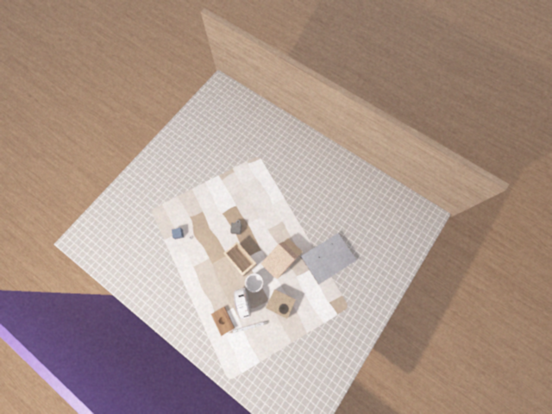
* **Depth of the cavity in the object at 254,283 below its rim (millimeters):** 41
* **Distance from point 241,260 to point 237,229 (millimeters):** 100
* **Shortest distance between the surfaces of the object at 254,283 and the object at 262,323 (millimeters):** 89
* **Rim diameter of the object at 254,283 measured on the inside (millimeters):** 49
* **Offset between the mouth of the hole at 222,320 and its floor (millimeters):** 11
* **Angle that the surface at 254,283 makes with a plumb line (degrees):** 89
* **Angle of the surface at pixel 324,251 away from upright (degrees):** 90
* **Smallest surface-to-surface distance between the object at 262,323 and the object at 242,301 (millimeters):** 33
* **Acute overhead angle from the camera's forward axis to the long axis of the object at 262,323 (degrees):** 77
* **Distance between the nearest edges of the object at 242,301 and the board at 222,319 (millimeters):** 32
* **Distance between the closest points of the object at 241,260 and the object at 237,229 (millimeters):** 32
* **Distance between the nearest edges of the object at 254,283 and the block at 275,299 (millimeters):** 36
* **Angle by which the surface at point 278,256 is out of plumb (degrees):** 63
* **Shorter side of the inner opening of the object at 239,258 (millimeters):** 44
